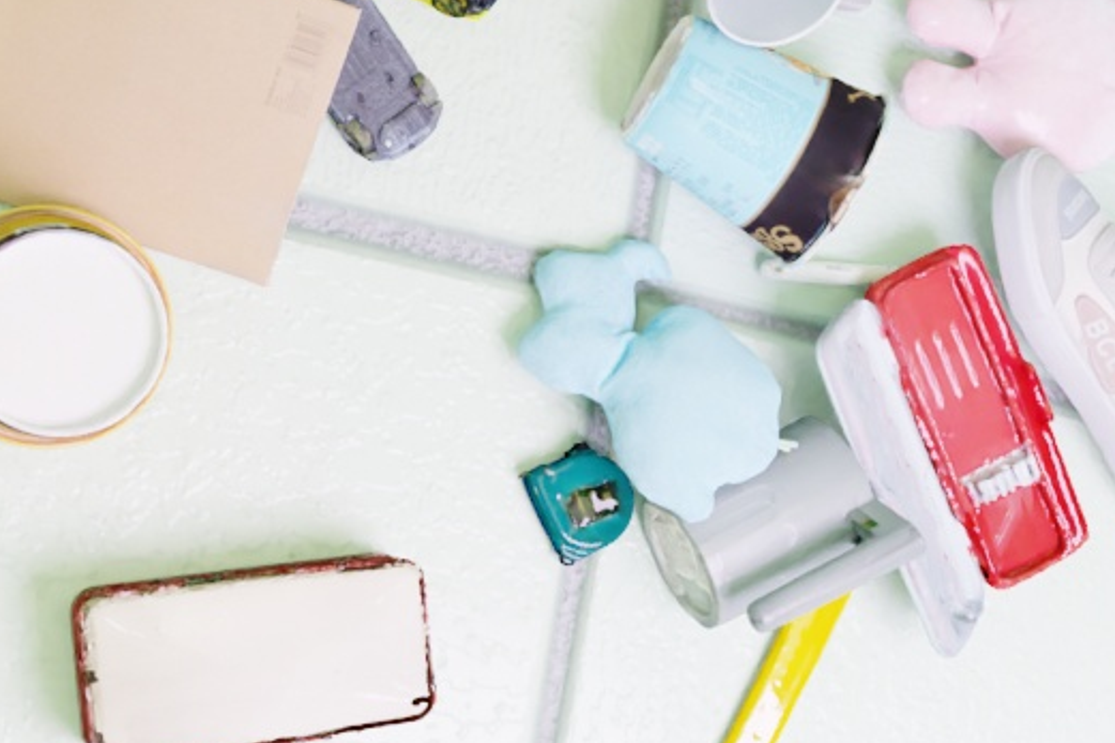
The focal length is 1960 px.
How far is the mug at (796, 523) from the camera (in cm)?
104.6
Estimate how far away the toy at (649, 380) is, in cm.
104.1
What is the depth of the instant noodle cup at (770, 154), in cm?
106.7
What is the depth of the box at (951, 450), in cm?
111.2
